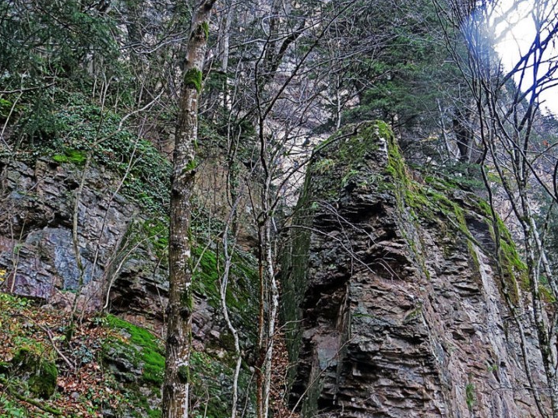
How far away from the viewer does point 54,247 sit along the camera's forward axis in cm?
651

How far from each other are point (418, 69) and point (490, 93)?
801cm

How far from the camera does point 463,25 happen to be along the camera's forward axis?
154 inches

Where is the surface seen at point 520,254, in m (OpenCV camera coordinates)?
(7.21, 1.38, 11.54)

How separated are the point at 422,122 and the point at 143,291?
9460 mm

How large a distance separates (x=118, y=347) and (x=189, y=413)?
1.39 m

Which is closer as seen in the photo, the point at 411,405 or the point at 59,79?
the point at 411,405

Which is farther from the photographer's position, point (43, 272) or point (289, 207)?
point (289, 207)

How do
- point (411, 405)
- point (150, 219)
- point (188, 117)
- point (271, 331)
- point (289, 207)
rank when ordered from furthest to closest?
point (289, 207) > point (150, 219) > point (411, 405) > point (271, 331) > point (188, 117)

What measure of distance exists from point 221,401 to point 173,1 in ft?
31.1

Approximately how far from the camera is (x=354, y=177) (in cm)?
674

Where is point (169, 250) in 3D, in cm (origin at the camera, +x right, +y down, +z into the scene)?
(-86, 32, 304)

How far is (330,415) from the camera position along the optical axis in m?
5.34

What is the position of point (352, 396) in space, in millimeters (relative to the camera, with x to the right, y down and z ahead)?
(1026, 2616, 5339)

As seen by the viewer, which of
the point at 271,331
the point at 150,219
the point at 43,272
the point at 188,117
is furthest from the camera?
the point at 150,219

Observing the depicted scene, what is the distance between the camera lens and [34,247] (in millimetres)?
6342

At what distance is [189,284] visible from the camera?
3008 mm

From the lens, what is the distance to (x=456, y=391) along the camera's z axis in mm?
5685

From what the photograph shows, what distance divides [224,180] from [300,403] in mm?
6416

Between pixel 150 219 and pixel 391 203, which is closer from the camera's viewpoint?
pixel 391 203

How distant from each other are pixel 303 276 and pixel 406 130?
7661mm

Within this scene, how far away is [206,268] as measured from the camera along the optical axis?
8106 millimetres

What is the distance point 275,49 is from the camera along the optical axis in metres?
8.74
